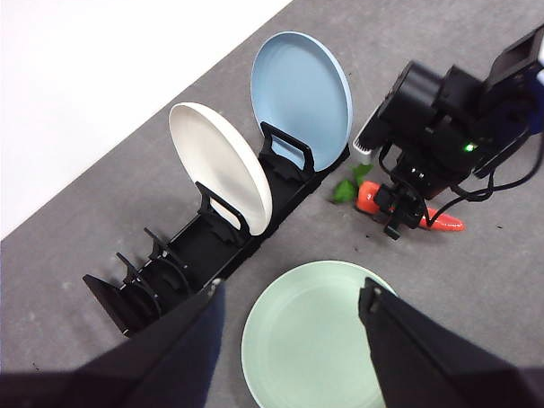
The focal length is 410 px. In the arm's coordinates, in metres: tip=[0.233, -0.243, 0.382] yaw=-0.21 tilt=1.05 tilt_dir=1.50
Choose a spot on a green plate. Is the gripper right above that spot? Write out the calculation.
Green plate: pixel (306, 361)
Where the gripper would land: below the image
Error right in the image: about -0.079 m
Error up in the image: about 0.101 m
Image right, in the arm's axes = (cos(yaw), sin(yaw)) = (cos(-0.21), sin(-0.21)) = (0.978, -0.208)
Image up, in the arm's axes = (-sin(yaw), cos(yaw)) = (0.208, 0.978)
Move = error right * image right + error up * image up = -0.079 * (0.978, -0.208) + 0.101 * (0.208, 0.978) = (-0.056, 0.115) m
New position = tip + move = (0.233, -0.243) + (-0.056, 0.115) = (0.177, -0.128) m
Distance to move = sqrt((-0.056)^2 + 0.115^2) = 0.128 m
Lined up (within 0.02 m)? 0.128 >= 0.02, so no
